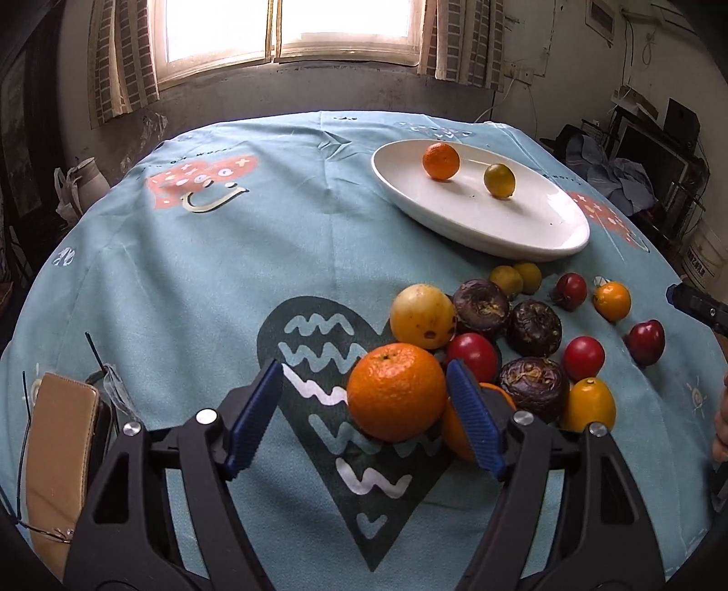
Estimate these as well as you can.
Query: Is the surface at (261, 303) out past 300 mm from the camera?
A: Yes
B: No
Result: B
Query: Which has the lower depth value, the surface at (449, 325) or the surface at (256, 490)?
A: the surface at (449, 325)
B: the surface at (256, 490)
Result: B
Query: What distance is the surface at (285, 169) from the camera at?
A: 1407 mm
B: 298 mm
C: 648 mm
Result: B
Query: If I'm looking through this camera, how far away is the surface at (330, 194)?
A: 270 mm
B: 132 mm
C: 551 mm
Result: A
